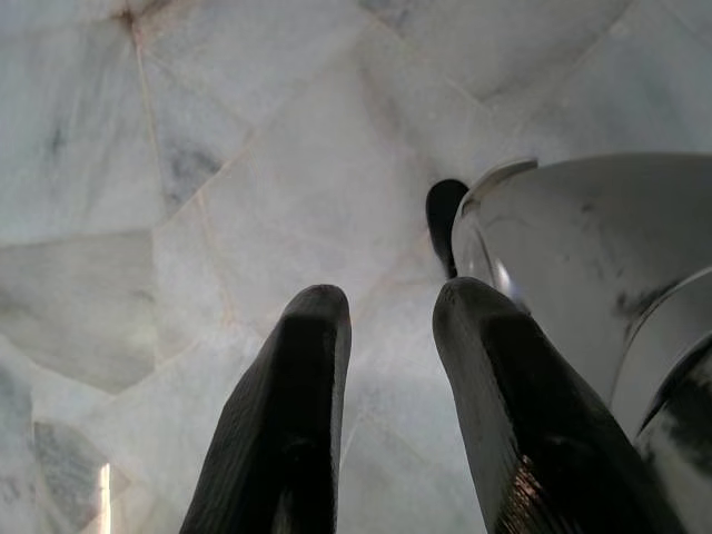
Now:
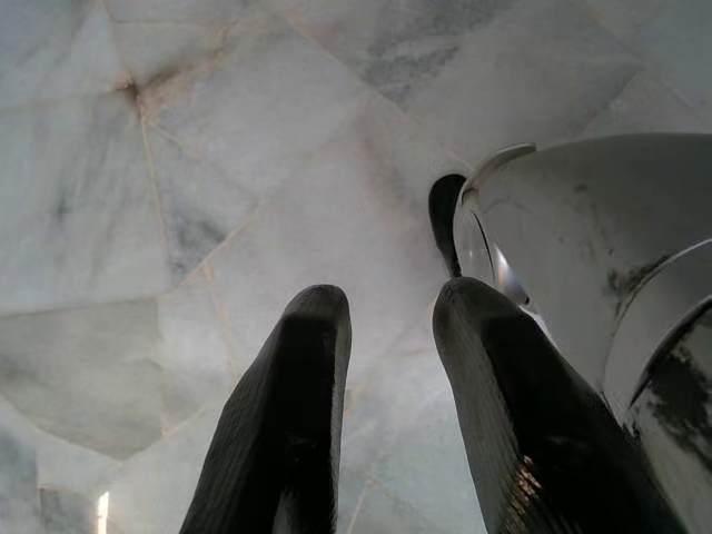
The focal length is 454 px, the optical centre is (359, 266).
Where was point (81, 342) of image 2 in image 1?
[76, 274]
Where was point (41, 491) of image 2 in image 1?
[36, 424]
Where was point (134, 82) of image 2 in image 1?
[129, 10]
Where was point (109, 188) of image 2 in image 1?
[104, 118]
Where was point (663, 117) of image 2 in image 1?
[665, 42]
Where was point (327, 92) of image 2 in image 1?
[324, 19]
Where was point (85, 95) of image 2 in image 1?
[80, 23]
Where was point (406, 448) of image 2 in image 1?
[398, 382]
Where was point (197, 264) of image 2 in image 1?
[191, 195]
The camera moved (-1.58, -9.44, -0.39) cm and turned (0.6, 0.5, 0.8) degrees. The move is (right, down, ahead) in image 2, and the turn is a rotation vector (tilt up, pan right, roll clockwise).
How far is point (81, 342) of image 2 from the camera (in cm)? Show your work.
Same point in image 1: (76, 274)
Lens distortion: small
With the camera's turn undone = (76, 274) rotated by (-0.6, -0.5, -0.8) degrees = (71, 283)
Parallax in y = 283 − 342 = -59 px
Pixels from centre = 283 − 266 = 17 px
Depth = (focal length × move down − pixels from centre × move ahead) / parallax = (454 × (-9.44) − 17 × (-0.39)) / (-59) = (-4285.76 − (-6.63)) / (-59) = -4279.13 / (-59) = 72.5 cm
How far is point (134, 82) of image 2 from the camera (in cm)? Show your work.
Same point in image 1: (129, 10)
Lens distortion: small
With the camera's turn undone = (129, 10) rotated by (-0.6, -0.5, -0.8) degrees = (122, 18)
Parallax in y = 18 − 82 = -64 px
Pixels from centre = 18 − 266 = -248 px
Depth = (focal length × move down − pixels from centre × move ahead) / parallax = (454 × (-9.44) − (-248) × (-0.39)) / (-64) = (-4285.76 − 96.72) / (-64) = -4382.48 / (-64) = 68.5 cm
